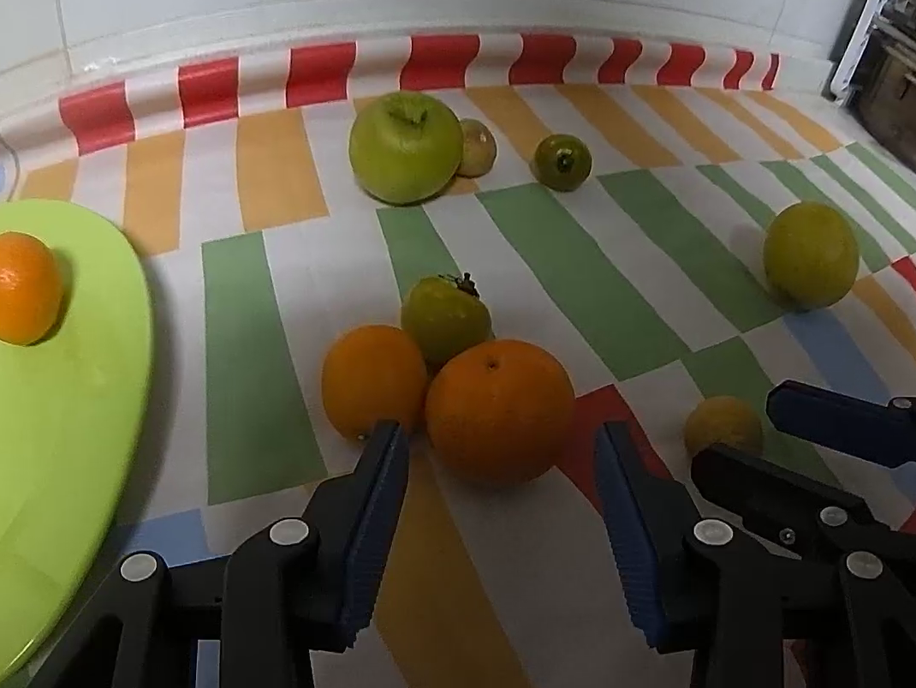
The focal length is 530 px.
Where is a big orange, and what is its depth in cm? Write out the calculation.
Pixel: (498, 407)
Opposite edges: (484, 483), (513, 340)
Size in the image = √((513 − 484)² + (483 − 340)²) = 146 px
Actual size ≈ 3.9 cm
Distance = focal length × actual size / size in the image = 530 × 3.9 / 146 = 14.2 cm
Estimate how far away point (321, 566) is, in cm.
7.4
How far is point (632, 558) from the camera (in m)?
0.081
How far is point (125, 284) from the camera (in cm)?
15.0
